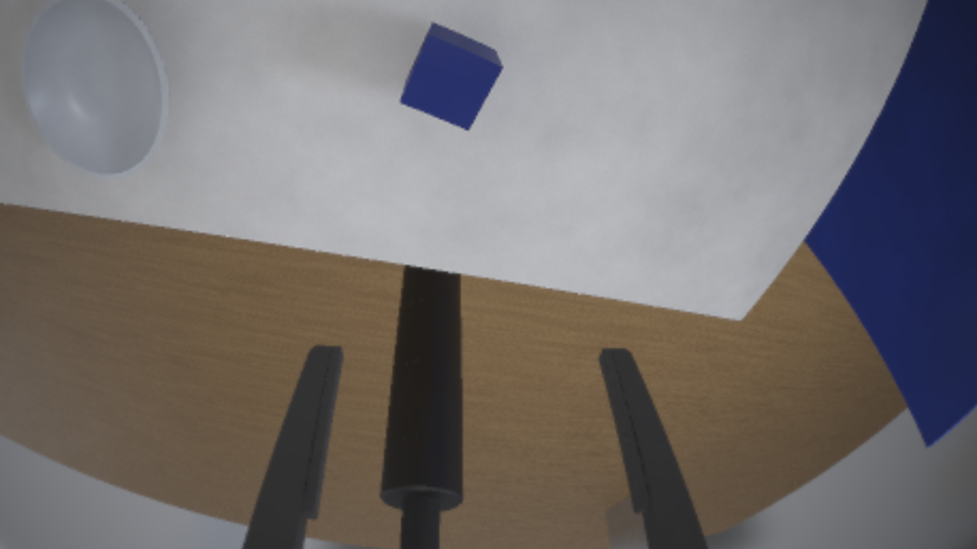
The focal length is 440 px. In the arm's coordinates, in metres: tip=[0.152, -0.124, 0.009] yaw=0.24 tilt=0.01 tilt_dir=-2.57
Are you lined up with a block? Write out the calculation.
Block: at (451, 77)
Going straight down, the gripper lands at: (464, 156)
Error right in the picture ≈ -0.007 m
Error up in the picture ≈ 0.043 m
Picture right, in the arm's axes = (cos(yaw), sin(yaw)) = (cos(0.24), sin(0.24)) = (0.971, 0.238)
Picture up, in the arm's axes = (-sin(yaw), cos(yaw)) = (-0.238, 0.971)
Move = error right * picture right + error up * picture up = -0.007 * (0.971, 0.238) + 0.043 * (-0.238, 0.971) = (-0.017, 0.040) m
Goal = tip + move = (0.152, -0.124) + (-0.017, 0.040) = (0.135, -0.084) m
Length of the move = sqrt((-0.017)^2 + 0.040^2) = 0.043 m
Lined up (within 0.02 m)? 0.043 >= 0.02, so no
